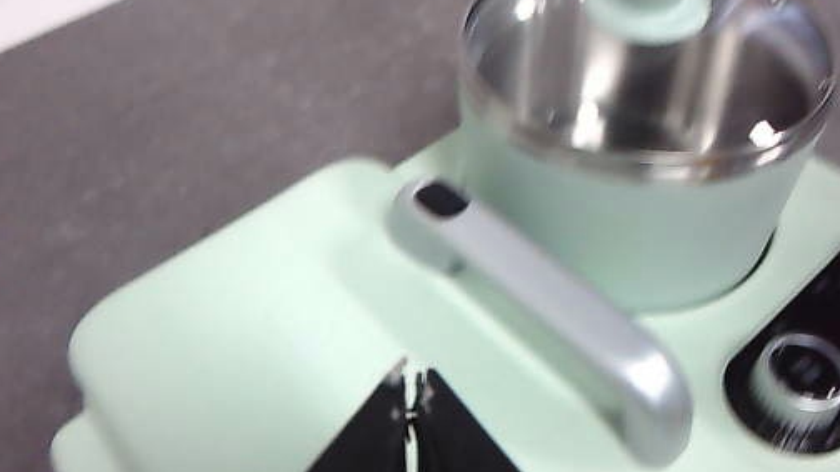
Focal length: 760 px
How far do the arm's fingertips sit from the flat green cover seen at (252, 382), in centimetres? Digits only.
18.0
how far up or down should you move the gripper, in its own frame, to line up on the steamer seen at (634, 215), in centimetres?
3.3 down
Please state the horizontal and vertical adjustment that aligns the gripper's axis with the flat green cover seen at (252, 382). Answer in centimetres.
6.2 left, then 9.0 down
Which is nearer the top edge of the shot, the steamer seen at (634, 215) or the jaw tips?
The steamer seen at (634, 215)
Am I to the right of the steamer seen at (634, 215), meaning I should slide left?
No
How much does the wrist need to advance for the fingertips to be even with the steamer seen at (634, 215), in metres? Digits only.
0.172
